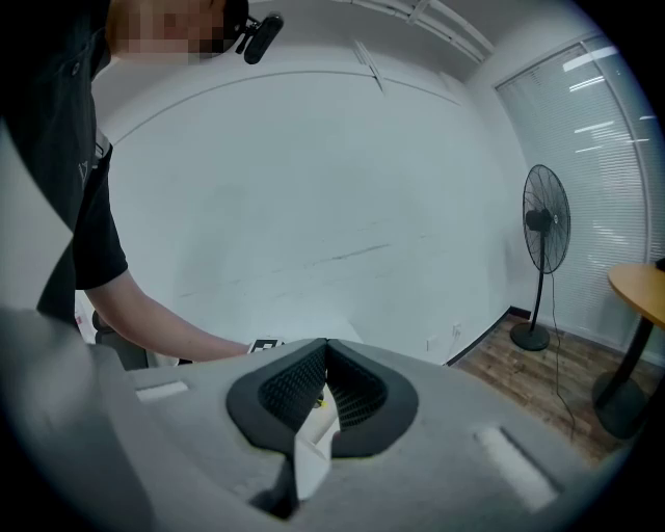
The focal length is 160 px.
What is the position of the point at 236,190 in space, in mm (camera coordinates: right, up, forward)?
(-391, 295, 565)

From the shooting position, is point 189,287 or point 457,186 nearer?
point 189,287

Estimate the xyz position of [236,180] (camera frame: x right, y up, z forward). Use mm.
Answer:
(-394, 342, 559)

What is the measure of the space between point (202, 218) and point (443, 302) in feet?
4.46

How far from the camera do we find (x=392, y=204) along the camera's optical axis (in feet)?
2.34

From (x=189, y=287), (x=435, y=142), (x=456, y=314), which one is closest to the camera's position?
(x=189, y=287)

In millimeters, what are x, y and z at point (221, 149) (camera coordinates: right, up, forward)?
(-481, 500, 525)

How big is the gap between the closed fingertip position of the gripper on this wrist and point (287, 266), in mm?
563

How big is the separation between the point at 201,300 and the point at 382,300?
85.5 centimetres

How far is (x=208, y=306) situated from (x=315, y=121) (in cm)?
98.4

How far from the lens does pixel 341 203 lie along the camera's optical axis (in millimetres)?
662

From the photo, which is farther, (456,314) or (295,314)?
(456,314)

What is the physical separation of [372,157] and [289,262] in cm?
63.5

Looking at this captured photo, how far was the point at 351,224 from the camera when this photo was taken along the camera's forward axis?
68.0 cm

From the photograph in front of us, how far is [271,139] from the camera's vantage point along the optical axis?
56.9 centimetres

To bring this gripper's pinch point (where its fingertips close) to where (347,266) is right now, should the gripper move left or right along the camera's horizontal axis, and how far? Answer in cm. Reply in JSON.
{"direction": "right", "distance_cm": 8.3}

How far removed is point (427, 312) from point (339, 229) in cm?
71.5

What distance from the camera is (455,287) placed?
33.93 inches

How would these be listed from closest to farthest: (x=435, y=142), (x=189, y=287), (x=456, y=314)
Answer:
1. (x=189, y=287)
2. (x=435, y=142)
3. (x=456, y=314)

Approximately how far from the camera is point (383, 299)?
75.1 cm

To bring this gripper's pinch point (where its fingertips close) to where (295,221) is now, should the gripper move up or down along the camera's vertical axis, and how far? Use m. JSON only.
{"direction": "up", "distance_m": 0.218}

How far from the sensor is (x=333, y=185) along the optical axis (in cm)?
64.7

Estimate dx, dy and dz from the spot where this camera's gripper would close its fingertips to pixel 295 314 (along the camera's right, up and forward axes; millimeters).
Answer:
(-147, -180, 562)

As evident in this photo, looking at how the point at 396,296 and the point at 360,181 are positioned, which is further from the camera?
the point at 396,296

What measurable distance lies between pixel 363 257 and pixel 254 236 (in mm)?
479

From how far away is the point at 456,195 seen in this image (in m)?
0.80

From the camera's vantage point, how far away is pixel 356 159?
2.154ft
